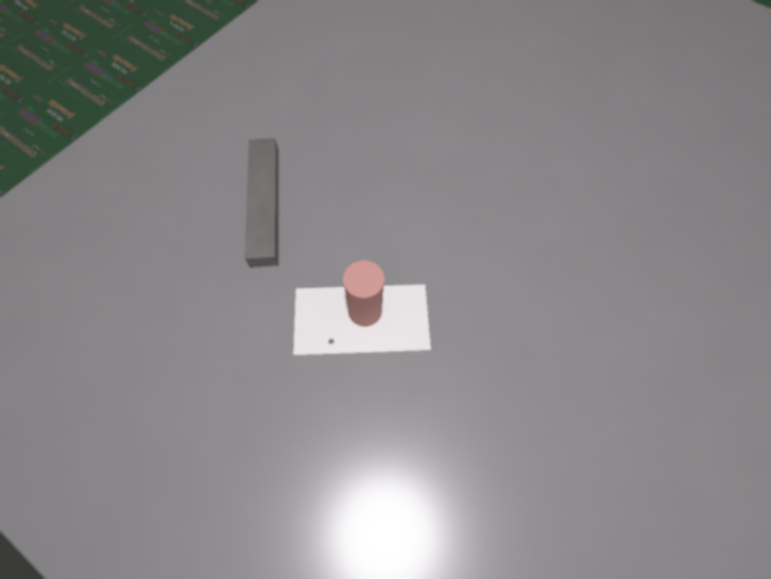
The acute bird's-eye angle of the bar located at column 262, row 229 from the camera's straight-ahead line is 9 degrees.
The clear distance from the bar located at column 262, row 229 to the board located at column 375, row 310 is 3.4 cm.
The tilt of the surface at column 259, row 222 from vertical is 90 degrees.
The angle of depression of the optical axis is 66 degrees.
